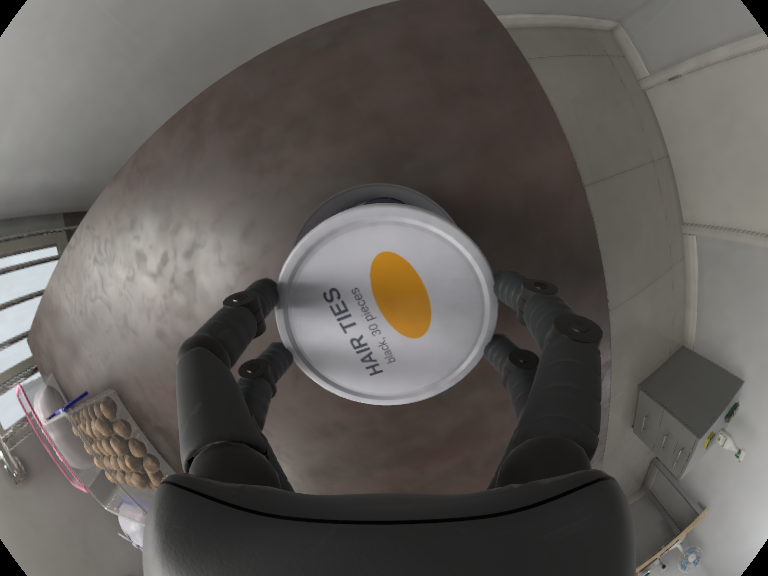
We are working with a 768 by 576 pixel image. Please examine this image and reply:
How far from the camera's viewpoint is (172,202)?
8.19 inches

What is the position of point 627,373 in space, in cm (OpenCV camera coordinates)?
(139.3, 48.9, 109.3)

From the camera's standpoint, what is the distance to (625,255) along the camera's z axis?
0.95 metres

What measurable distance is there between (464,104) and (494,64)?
2.33 inches

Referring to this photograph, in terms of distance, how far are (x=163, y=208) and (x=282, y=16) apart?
68.0cm

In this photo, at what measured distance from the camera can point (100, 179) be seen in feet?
1.88

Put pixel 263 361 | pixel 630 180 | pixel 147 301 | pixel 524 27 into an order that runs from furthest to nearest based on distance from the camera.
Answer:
pixel 630 180 > pixel 524 27 > pixel 147 301 > pixel 263 361

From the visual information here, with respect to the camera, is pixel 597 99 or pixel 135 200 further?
pixel 597 99

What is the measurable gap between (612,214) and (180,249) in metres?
1.43

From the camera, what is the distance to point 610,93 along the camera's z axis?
0.77 metres

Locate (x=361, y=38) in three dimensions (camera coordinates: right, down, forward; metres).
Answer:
(-0.020, -0.222, 0.174)

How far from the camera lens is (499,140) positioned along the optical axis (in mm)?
196

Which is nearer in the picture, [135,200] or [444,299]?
[444,299]

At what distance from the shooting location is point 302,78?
184 millimetres

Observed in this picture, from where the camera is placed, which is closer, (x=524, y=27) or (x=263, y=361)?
(x=263, y=361)

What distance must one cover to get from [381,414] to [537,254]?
0.690 feet

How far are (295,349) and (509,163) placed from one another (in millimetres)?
214

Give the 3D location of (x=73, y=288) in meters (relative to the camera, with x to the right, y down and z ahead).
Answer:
(-0.480, 0.001, 0.231)

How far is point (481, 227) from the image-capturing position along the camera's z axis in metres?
0.21

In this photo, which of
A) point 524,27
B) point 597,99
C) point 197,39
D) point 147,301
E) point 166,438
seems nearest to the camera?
point 147,301

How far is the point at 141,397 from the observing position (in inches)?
10.44

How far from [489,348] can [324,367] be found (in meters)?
0.09

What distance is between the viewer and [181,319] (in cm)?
23.5
